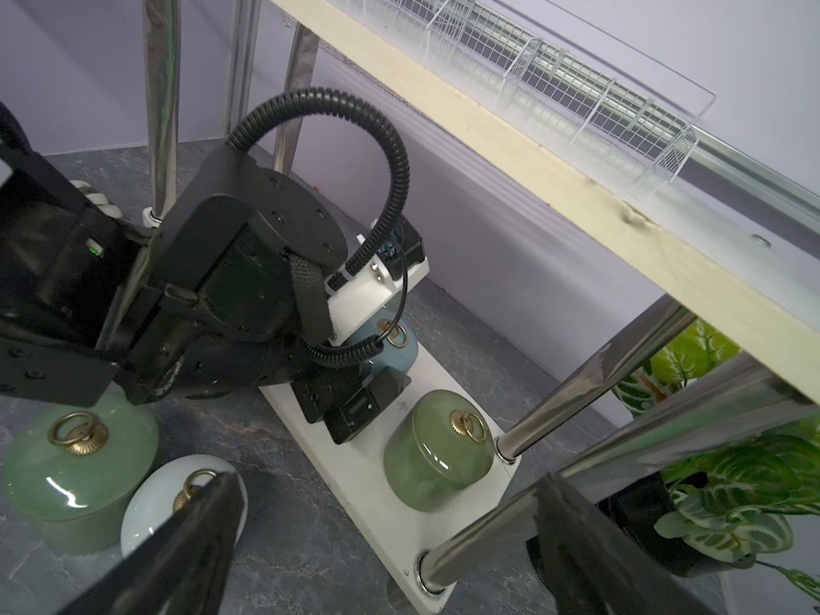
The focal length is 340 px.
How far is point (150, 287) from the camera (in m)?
0.13
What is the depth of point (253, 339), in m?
0.15
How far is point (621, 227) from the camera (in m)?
0.12
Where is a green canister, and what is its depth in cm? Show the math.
Location: (438, 447)
Edges: (388, 483), (482, 416)
Size in the image = sqrt((482 - 388)^2 + (483 - 416)^2) = 115 px
Real size: about 10.1 cm
Distance = focal length * real size / size in the image = 340 * 10.1 / 115 = 29.9 cm
